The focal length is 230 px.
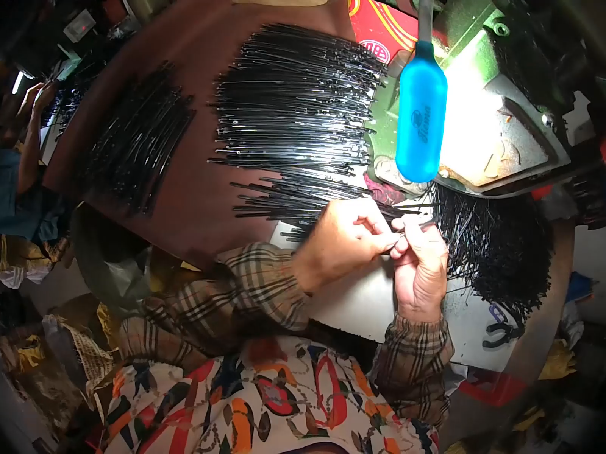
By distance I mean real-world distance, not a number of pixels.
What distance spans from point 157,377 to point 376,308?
29.4cm

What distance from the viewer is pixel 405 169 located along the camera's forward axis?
12.8 centimetres

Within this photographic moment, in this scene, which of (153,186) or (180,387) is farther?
(153,186)

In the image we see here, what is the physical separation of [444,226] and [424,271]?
14.0 cm

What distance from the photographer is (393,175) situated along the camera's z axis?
299mm

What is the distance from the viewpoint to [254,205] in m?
0.309

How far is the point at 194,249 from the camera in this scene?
0.301m

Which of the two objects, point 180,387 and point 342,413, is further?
point 342,413

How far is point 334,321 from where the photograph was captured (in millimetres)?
304

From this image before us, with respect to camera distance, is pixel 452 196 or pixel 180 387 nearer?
pixel 180 387

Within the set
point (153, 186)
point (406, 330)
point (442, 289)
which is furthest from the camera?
point (153, 186)

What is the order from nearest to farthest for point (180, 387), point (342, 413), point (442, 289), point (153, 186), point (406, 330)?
point (180, 387), point (342, 413), point (442, 289), point (406, 330), point (153, 186)

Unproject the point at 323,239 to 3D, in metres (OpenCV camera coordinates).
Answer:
(0.019, 0.012, 0.221)

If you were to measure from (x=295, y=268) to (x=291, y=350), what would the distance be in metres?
0.186

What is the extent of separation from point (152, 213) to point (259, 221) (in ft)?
0.563

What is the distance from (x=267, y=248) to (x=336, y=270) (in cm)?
7.3

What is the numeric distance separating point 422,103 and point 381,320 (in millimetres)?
297

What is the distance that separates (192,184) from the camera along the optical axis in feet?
1.018

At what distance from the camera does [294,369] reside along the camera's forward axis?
0.869 feet

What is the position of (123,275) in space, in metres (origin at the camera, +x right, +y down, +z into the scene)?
(-0.415, 0.105, 0.408)

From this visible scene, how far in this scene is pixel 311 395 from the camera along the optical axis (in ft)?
0.722

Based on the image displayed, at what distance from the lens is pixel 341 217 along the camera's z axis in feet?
0.767

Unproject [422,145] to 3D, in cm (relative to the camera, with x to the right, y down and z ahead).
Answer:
(6.7, -4.7, 11.4)
